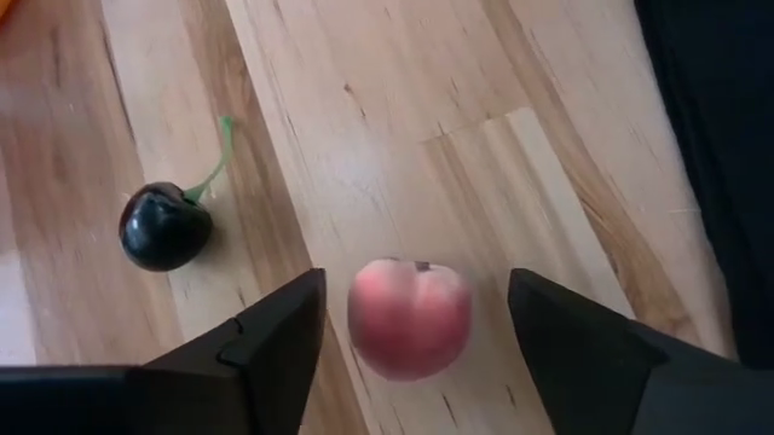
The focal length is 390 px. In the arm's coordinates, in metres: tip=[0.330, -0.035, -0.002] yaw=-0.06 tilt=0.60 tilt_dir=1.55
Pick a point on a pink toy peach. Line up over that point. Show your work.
Pink toy peach: at (409, 317)
Where the gripper would land: (425, 288)
Error right in the image ~ -0.005 m
Error up in the image ~ -0.007 m
Image right, in the arm's axes = (cos(yaw), sin(yaw)) = (cos(-0.06), sin(-0.06)) = (0.998, -0.060)
Image up, in the arm's axes = (-sin(yaw), cos(yaw)) = (0.060, 0.998)
Move = error right * image right + error up * image up = -0.005 * (0.998, -0.060) + (-0.007) * (0.060, 0.998) = (-0.005, -0.007) m
Goal = tip + move = (0.330, -0.035) + (-0.005, -0.007) = (0.325, -0.042) m
Length of the move = sqrt((-0.005)**2 + (-0.007)**2) = 0.009 m
Lined up before moving (within 0.02 m)? 0.009 < 0.02, so yes
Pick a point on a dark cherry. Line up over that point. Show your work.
Dark cherry: at (163, 227)
Where the gripper would land: (425, 288)
Error right in the image ~ -0.071 m
Error up in the image ~ 0.017 m
Image right, in the arm's axes = (cos(yaw), sin(yaw)) = (cos(-0.06), sin(-0.06)) = (0.998, -0.060)
Image up, in the arm's axes = (-sin(yaw), cos(yaw)) = (0.060, 0.998)
Move = error right * image right + error up * image up = -0.071 * (0.998, -0.060) + 0.017 * (0.060, 0.998) = (-0.070, 0.021) m
Goal = tip + move = (0.330, -0.035) + (-0.070, 0.021) = (0.260, -0.014) m
Length of the move = sqrt((-0.070)**2 + 0.021**2) = 0.073 m
Lined up before moving (within 0.02 m)? 0.073 >= 0.02, so no
